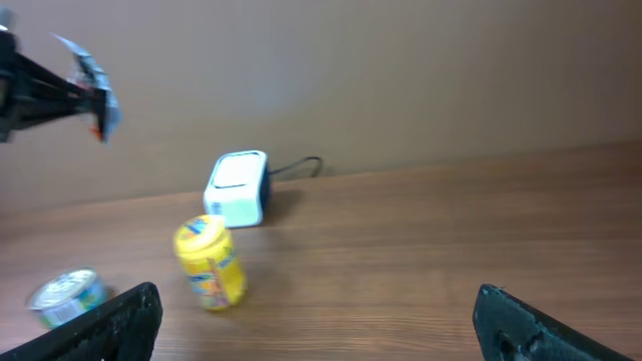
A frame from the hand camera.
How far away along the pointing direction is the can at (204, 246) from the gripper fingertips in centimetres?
19.8
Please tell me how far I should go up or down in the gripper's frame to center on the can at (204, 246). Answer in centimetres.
down by 12.6
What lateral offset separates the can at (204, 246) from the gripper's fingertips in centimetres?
left by 11.6
